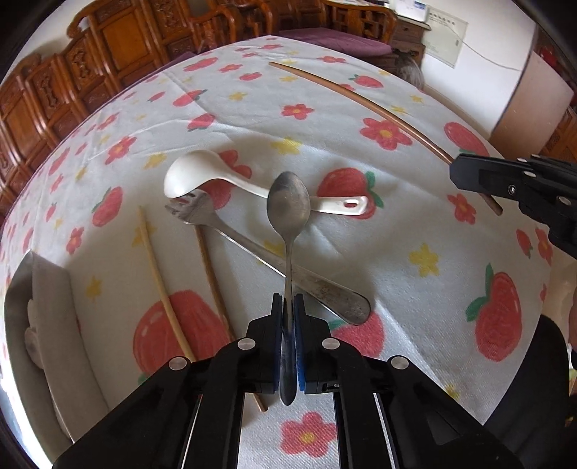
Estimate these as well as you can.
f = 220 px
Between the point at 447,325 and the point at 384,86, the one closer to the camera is the point at 447,325.
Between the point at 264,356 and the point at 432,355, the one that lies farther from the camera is the point at 432,355.
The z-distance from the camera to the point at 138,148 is 210 mm.
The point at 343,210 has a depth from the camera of 145 mm.
